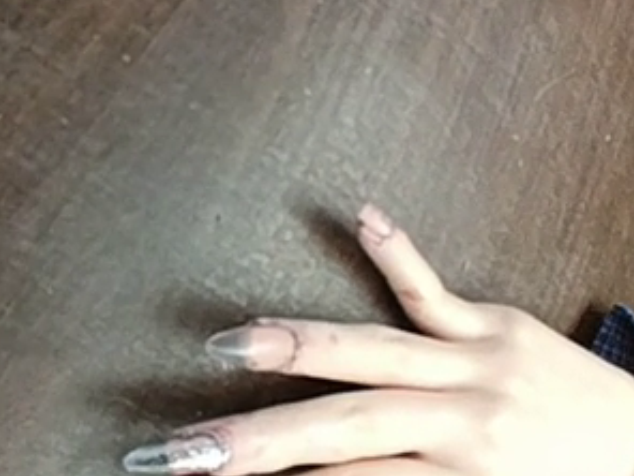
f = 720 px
How distant is the surface at column 238, row 56 from the surface at column 420, row 191? Report lengths in metres.
=> About 0.072 meters.
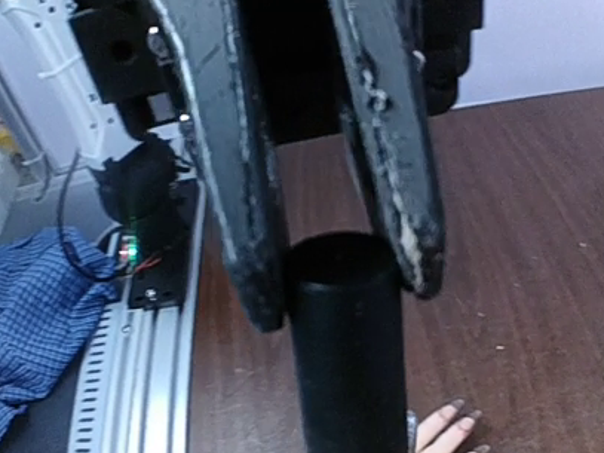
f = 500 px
How distant is the surface at column 497, row 366 from the surface at column 316, row 360? Report lengths in metres.
=> About 0.393 meters.
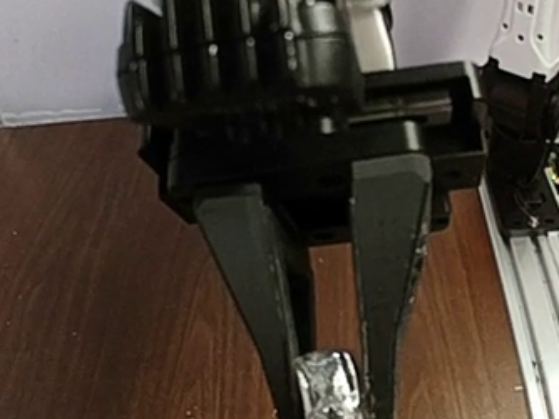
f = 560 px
How distant is the surface at column 74, row 398 from the surface at column 358, row 238? Report lengths in metres.
=> About 0.417 meters.
